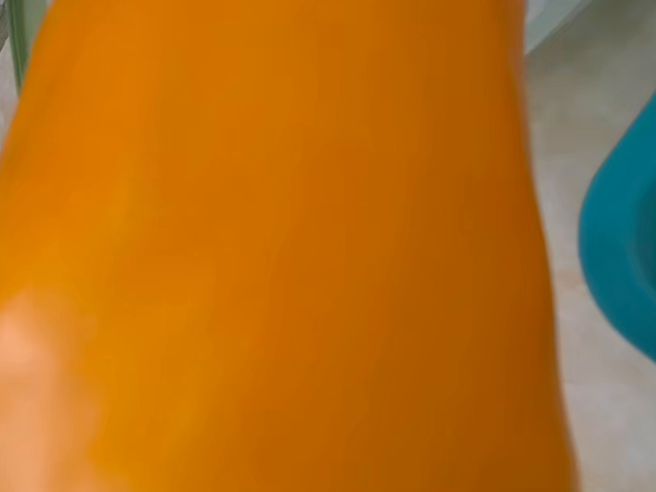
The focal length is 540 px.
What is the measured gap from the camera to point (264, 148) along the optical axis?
0.173 feet

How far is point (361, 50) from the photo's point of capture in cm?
5.5

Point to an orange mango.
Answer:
(256, 294)

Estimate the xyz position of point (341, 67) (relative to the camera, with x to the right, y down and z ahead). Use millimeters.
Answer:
(1, -17, 54)

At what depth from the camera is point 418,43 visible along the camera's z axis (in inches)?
2.22

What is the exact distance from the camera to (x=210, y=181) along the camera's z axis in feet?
0.17

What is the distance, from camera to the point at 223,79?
5.3cm

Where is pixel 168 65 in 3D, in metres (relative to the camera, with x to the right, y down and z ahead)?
(-0.016, -0.017, 0.053)

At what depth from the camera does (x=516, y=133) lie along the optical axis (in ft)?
0.20

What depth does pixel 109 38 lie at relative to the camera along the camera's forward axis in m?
0.05

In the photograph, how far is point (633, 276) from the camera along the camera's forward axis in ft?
0.48
